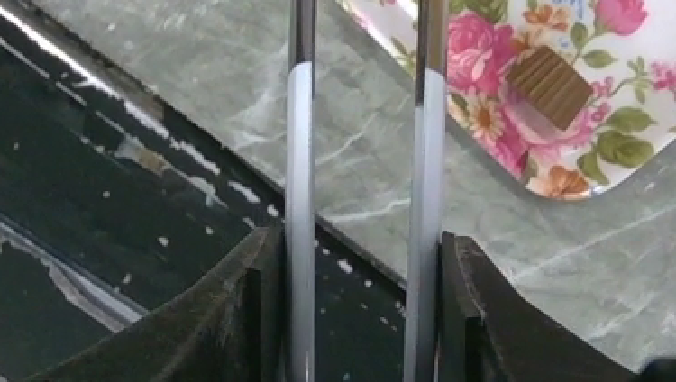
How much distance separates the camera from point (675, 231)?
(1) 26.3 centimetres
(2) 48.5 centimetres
1
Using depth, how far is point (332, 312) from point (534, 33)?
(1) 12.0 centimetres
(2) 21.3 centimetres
1
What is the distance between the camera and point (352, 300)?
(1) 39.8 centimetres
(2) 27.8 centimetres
2
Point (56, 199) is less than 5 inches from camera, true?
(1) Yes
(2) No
2
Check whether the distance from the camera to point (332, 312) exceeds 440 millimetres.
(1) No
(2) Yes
1
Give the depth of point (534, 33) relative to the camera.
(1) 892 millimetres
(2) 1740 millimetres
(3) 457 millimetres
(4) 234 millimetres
4
